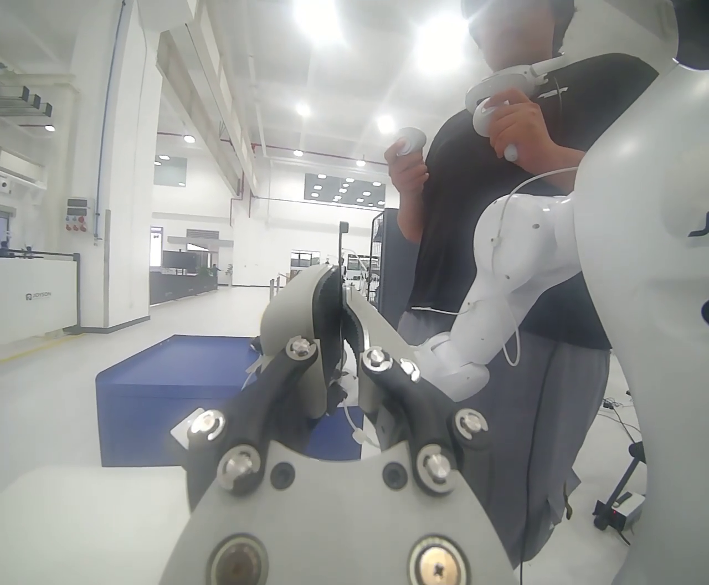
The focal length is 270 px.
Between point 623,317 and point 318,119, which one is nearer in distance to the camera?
point 623,317

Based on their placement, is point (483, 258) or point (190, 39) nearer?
point (483, 258)

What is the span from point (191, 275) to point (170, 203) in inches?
79.50

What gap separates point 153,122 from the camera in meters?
3.83

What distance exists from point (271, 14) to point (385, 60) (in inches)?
78.37

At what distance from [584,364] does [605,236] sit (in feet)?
1.38

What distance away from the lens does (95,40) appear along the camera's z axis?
2.97m

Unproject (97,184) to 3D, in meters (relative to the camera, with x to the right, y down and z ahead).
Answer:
(-3.179, -1.379, 3.220)

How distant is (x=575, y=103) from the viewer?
43.3 cm

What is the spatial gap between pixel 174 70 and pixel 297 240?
4.42 m

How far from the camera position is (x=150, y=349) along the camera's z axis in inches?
30.51

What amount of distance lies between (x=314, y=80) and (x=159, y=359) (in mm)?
6106

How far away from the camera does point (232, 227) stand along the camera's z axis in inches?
289.05

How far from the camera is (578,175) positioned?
23.1 cm

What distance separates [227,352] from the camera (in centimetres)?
85.3

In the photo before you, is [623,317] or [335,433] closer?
[623,317]

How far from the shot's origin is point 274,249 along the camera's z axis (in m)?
7.65

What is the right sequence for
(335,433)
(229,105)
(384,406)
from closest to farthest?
(384,406), (335,433), (229,105)

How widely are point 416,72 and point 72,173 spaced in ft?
17.87

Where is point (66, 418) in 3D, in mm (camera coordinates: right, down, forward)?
(-1903, 866, 1661)

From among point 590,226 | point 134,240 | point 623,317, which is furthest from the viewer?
point 134,240

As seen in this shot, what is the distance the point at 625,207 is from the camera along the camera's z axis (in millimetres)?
169

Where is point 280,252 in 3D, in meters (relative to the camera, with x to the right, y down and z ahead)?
(-1.838, -1.128, 7.670)
